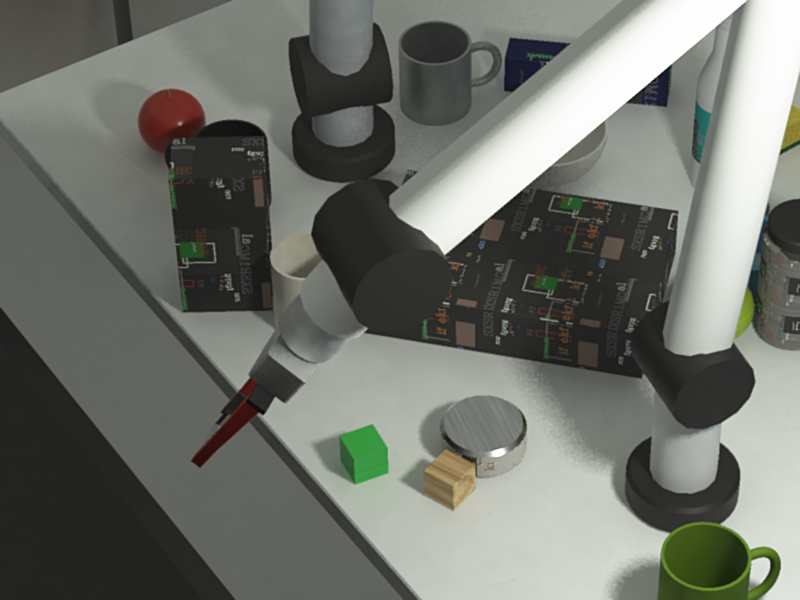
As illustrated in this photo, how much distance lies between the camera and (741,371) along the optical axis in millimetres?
2282

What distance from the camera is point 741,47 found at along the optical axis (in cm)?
206.9

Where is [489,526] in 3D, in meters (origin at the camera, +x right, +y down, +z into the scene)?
(0.085, 0.216, 2.415)

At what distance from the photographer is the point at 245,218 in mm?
2552

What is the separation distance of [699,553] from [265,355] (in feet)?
1.698

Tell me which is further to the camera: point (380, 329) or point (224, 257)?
point (224, 257)

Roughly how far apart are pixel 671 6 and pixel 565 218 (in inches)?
27.47

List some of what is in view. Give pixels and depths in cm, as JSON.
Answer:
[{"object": "box", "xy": [555, 281], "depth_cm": 257.4}, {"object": "block", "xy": [364, 454], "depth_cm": 243.8}]

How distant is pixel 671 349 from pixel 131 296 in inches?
72.85

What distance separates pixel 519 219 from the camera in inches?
104.12

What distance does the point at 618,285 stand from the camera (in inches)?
101.07

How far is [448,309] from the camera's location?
2.559 meters

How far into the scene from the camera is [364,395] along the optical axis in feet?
8.357

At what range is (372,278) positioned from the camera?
1.917 m

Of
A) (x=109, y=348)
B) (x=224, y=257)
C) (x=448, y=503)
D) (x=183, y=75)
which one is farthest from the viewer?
(x=109, y=348)

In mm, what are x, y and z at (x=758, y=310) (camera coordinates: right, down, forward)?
(365, 11, 2577)

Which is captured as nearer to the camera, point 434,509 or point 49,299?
point 434,509

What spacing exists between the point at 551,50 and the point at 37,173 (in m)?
0.598
